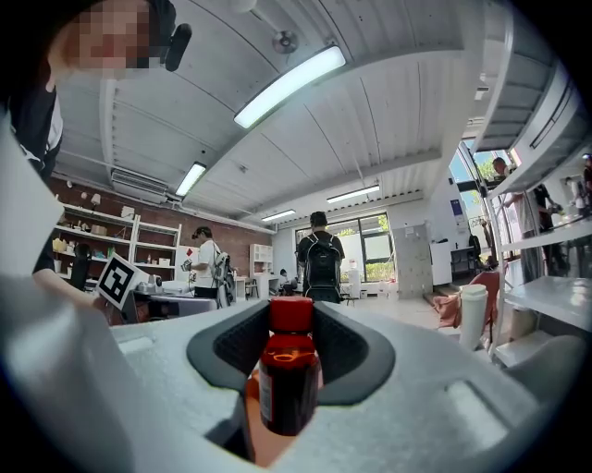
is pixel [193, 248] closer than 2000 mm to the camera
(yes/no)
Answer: No
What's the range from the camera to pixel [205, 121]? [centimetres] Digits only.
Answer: 137.5
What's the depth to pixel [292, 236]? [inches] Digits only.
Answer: 199.3
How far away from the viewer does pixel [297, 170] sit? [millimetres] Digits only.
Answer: 2626
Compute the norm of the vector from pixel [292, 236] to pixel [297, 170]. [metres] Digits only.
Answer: 2.781
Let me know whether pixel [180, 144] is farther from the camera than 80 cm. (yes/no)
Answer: Yes
